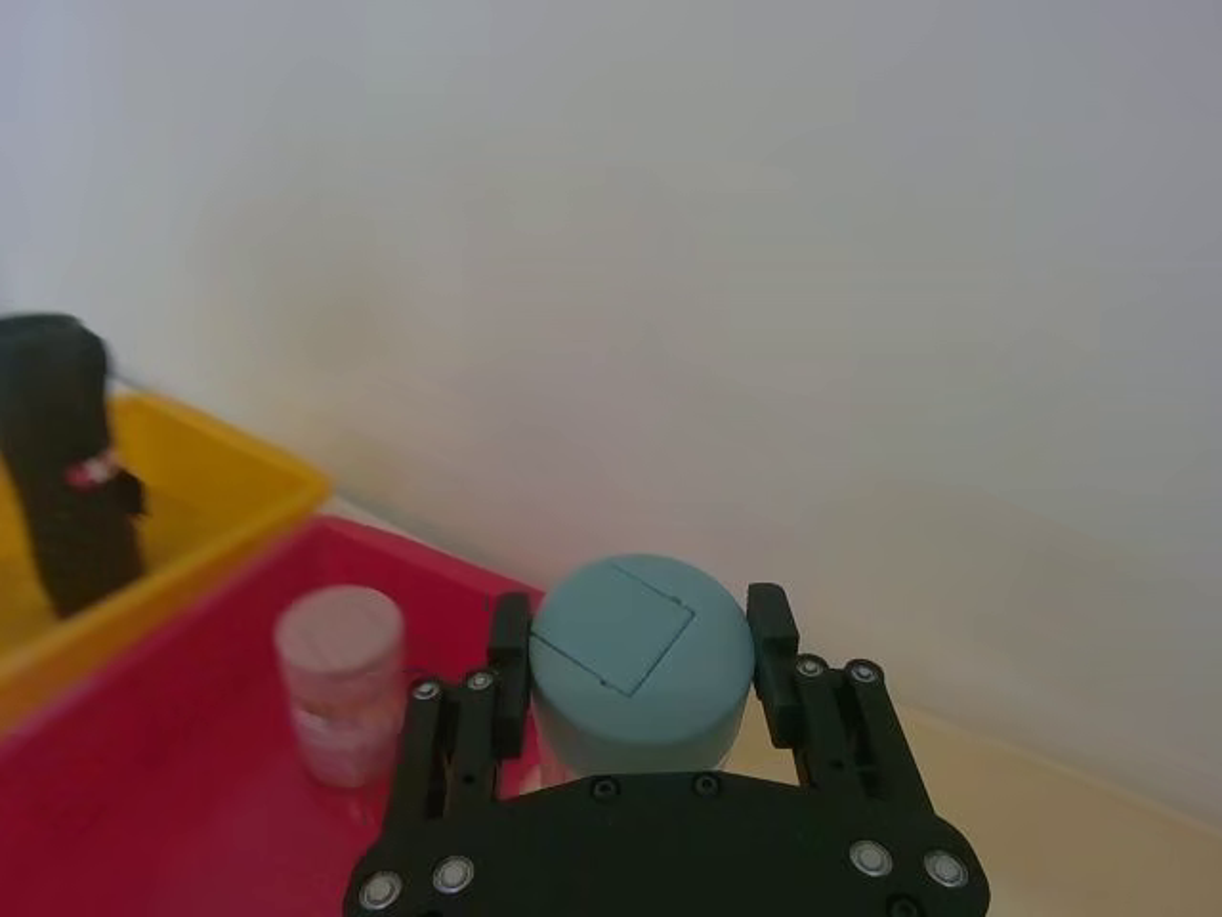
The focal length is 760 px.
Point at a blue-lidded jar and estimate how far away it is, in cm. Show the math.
Location: (640, 660)
Endpoints: (532, 667), (753, 659)
Size in pixels = sqrt((753 - 532)^2 + (667 - 659)^2) = 221 px
Physical size: about 4.7 cm
Distance from the camera = focal length * physical size / size in pixels = 760 * 4.7 / 221 = 16.2 cm
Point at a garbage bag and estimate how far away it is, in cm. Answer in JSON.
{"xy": [67, 497], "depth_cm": 36.8}
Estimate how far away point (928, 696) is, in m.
0.375
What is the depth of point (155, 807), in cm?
32.4
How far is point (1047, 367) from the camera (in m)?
0.284
